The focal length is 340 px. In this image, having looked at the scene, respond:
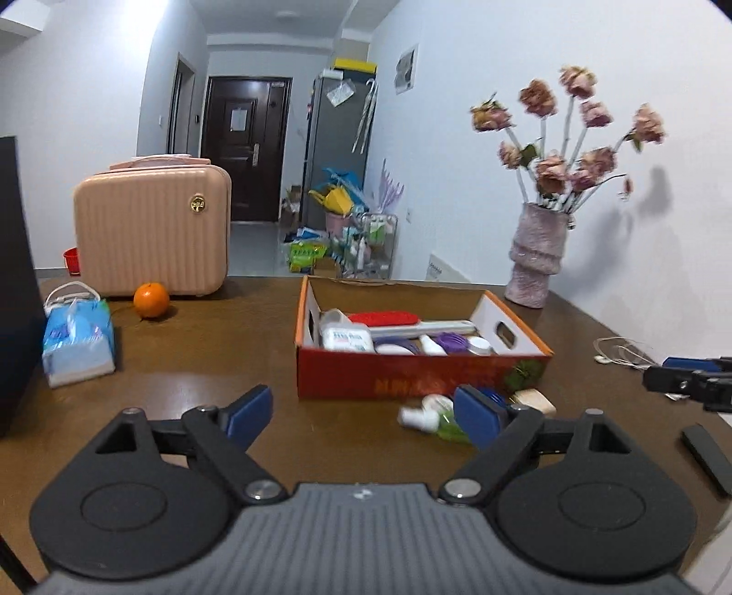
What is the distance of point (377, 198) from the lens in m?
2.701

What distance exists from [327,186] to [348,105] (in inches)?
32.90

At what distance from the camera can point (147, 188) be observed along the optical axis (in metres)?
0.470

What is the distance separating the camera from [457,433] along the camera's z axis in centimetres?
34.3

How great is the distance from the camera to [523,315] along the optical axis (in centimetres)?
72.5

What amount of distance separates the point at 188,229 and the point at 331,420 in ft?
1.328

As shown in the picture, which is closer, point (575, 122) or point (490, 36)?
point (575, 122)

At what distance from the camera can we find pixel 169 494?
51mm

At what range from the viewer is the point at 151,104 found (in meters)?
2.118

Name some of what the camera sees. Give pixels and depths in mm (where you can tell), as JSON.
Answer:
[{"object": "orange cardboard box", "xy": [412, 378], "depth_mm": 391}, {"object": "black bar", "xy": [707, 458]}, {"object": "tissue pack", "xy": [78, 339], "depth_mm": 316}, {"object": "pink suitcase", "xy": [153, 238], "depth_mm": 509}]

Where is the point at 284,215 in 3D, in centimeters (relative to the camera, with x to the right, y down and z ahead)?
(-108.8, -124.0, 448.1)

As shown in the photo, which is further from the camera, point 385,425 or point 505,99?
point 505,99

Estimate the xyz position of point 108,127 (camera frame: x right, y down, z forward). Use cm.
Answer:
(-205.2, -143.1, 187.5)

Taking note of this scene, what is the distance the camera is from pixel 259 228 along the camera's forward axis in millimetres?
4460

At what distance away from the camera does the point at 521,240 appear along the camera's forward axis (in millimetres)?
735

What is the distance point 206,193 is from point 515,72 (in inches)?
47.83

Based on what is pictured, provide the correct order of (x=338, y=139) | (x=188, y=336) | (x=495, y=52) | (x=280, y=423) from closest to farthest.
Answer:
(x=280, y=423), (x=188, y=336), (x=495, y=52), (x=338, y=139)

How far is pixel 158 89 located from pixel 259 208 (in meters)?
2.569
